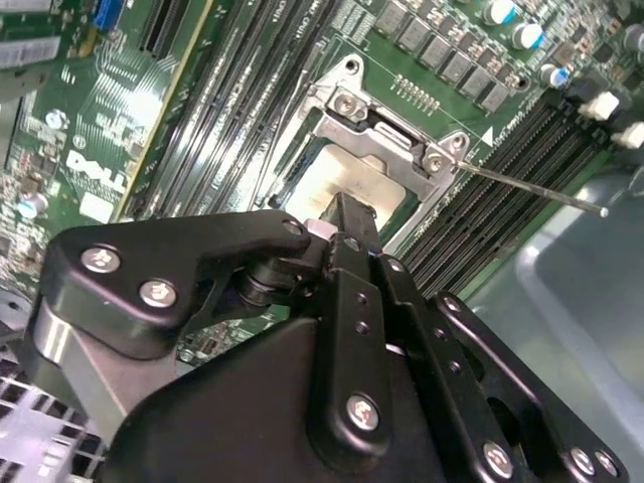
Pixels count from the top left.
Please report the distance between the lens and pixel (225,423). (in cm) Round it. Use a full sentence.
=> The distance between the camera and pixel (225,423) comes out to 6 centimetres.
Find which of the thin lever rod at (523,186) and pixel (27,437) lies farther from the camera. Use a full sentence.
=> Of the pair the thin lever rod at (523,186) and pixel (27,437), the one farther out is pixel (27,437).
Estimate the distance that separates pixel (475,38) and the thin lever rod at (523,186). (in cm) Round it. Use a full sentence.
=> Pixel (475,38) and the thin lever rod at (523,186) sit about 6 centimetres from each other.
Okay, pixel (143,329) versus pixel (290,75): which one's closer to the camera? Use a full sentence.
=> Of pixel (143,329) and pixel (290,75), the lower depth value goes to pixel (143,329).
